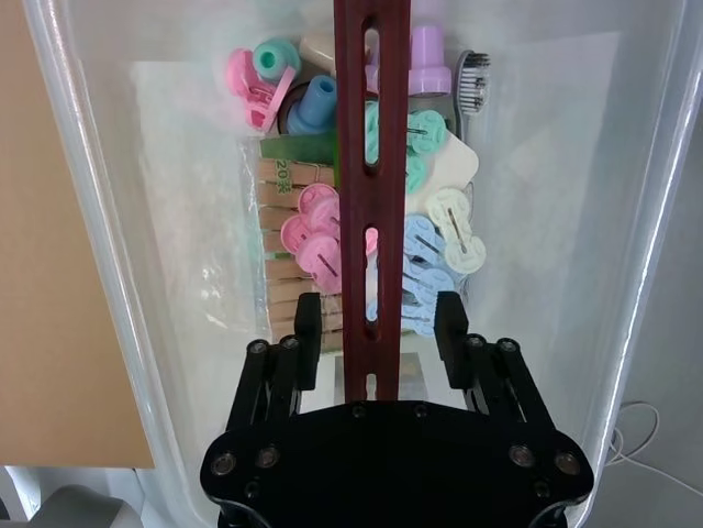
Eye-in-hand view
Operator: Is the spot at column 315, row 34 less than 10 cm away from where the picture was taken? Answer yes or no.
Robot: no
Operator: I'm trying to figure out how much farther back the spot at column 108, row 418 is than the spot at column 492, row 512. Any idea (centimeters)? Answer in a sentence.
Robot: The spot at column 108, row 418 is 33.9 cm farther back.
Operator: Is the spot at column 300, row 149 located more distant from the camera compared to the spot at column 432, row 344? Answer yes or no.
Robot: no
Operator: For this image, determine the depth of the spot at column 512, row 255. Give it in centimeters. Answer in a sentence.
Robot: It's 29.6 cm away.
